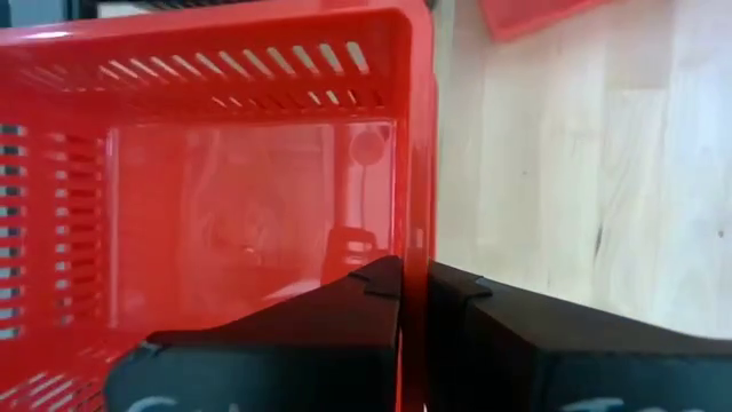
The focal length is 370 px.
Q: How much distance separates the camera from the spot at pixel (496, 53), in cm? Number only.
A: 33.8
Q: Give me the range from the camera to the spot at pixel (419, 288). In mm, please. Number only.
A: 86
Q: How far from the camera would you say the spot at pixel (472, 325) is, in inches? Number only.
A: 2.5
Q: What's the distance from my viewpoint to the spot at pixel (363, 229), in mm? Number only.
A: 190
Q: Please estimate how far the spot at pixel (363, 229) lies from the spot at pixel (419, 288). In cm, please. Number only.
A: 10.5
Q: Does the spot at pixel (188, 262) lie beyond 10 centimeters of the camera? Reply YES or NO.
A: YES
